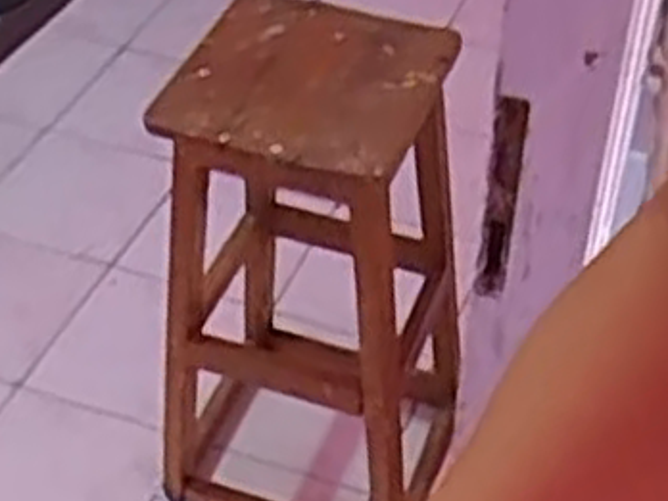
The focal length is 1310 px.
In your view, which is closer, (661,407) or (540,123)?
(661,407)

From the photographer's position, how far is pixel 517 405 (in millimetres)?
439

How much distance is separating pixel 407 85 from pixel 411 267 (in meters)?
0.341

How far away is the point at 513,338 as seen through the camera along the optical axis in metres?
1.114

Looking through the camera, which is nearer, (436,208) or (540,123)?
(540,123)

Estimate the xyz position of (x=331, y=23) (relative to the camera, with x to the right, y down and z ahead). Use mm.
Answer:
(-2, -273, 1598)

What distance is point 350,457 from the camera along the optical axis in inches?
81.55

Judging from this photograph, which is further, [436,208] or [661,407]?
[436,208]

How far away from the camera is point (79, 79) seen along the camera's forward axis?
2711 mm

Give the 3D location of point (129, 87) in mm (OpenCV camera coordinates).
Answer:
(-419, -335, 2753)

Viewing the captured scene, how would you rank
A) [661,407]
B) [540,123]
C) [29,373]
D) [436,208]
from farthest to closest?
[29,373] → [436,208] → [540,123] → [661,407]

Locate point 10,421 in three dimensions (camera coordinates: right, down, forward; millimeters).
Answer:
(-500, 266, 2070)

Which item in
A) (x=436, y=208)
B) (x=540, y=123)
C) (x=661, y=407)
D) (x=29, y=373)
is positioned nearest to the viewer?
(x=661, y=407)

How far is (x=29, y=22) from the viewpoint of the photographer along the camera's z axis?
274.7 cm

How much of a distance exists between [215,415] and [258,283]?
0.219 m

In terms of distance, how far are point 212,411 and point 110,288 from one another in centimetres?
40.5

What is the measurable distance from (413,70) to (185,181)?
0.299 metres

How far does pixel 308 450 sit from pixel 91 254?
0.588m

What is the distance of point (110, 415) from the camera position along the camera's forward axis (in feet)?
6.870

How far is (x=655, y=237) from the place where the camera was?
0.450 meters

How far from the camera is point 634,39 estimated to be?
0.896 meters

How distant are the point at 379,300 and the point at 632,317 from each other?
46.98 inches

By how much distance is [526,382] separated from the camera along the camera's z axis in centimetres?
44.3
